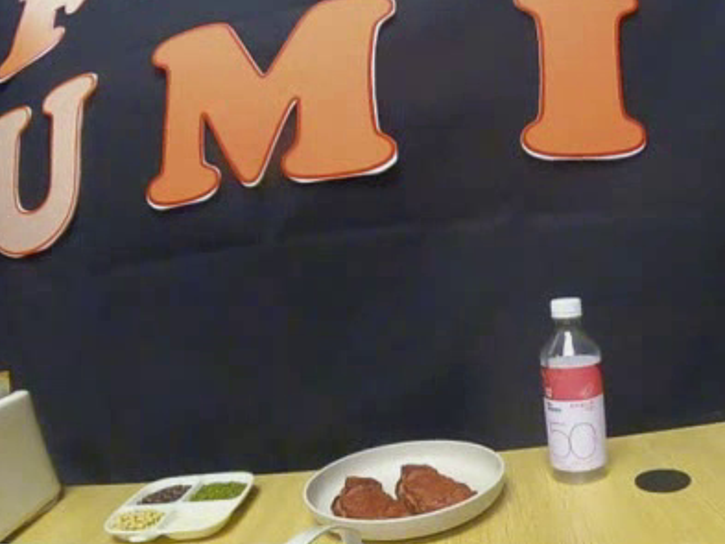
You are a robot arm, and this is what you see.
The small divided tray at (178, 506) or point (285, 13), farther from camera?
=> point (285, 13)
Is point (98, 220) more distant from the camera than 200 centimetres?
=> No
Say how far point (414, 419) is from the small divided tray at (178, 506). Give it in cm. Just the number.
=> 30.1
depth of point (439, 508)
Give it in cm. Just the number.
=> 45.9
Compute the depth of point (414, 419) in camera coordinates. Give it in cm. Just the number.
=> 69.8
